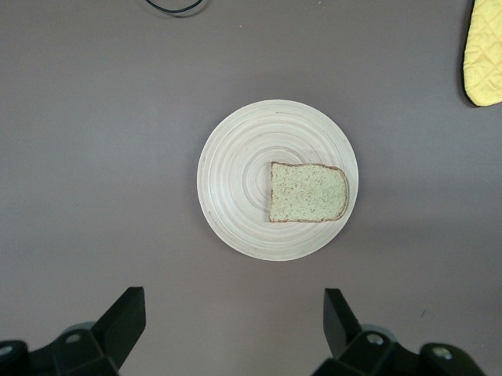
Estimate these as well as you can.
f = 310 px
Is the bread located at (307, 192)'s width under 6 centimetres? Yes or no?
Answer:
No
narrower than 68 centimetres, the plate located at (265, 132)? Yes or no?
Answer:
Yes
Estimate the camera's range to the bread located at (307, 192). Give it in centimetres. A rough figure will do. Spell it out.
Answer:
Fifty-seven centimetres
